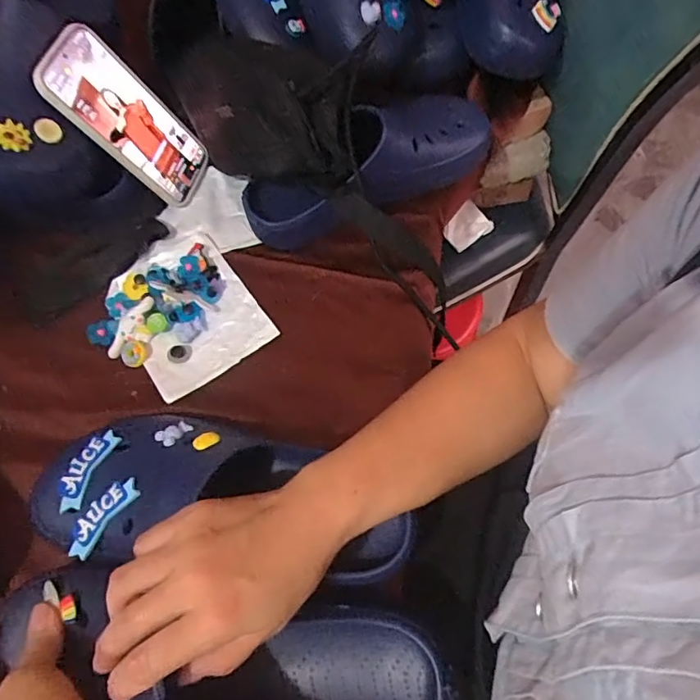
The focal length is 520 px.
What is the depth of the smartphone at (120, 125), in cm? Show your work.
Edges: (50, 46), (196, 192)
True span across the view ≈ 19.8 cm
Apparent span = √((196 − 50)² + (192 − 46)²) = 206 px
Depth = focal length × true span / apparent span = 520 × 19.8 / 206 = 50.0 cm
